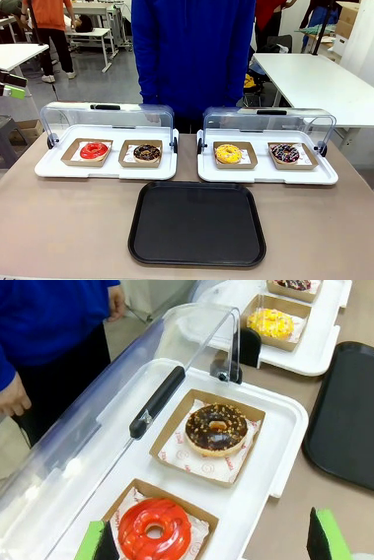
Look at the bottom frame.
Between the red donut @ 154,532 and the surface at 10,447, the one that comes first in depth is the red donut @ 154,532.
A straight line from the red donut @ 154,532 to the surface at 326,368 would be 0.442 meters long.
The surface at 200,334 has a depth from the camera of 0.464 meters.
In this image, the depth of the surface at 171,317 is roughly 0.499 meters.
The 3D distance between the surface at 171,317 and the surface at 10,447 comes to 1.496 meters.
Comparing the surface at 61,325 with the surface at 334,492, the object at greater depth is the surface at 61,325.
The surface at 37,314 lies at roughly 0.668 meters from the camera.
